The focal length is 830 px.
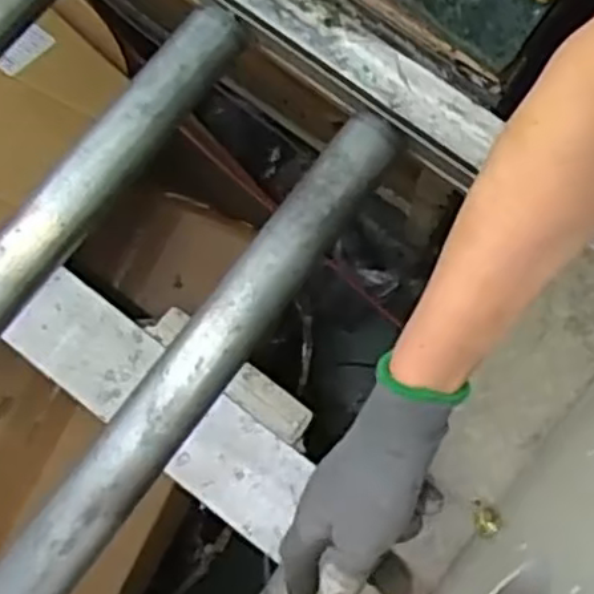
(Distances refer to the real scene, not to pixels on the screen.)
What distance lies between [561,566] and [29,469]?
70.2 centimetres

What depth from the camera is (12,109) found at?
86.2cm

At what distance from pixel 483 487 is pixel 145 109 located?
1.151 ft

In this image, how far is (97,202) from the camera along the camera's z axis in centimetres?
61.5

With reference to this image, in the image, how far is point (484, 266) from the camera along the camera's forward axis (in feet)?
1.351

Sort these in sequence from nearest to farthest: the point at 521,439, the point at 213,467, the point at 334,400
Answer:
the point at 521,439, the point at 213,467, the point at 334,400

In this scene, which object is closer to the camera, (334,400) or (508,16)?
(508,16)

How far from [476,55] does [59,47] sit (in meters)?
0.486

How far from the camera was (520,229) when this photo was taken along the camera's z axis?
39.9 cm

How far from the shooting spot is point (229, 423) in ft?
2.589

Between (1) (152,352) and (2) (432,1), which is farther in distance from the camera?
(1) (152,352)

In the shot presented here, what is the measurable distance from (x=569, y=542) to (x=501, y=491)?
0.090m

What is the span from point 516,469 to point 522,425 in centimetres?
2.7

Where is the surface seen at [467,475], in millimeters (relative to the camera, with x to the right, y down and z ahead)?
(109, 112, 536)

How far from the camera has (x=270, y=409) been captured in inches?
30.93

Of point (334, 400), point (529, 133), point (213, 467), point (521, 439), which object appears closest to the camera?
point (529, 133)

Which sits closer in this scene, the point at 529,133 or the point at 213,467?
the point at 529,133

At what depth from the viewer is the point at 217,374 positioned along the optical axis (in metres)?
0.582

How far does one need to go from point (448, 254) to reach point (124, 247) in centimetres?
65.3

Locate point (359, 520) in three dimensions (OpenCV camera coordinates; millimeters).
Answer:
(34, 114, 446)

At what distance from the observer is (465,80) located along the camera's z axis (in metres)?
0.570

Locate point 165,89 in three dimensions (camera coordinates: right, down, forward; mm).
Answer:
(-96, -152, 609)

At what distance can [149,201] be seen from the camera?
1.015 meters
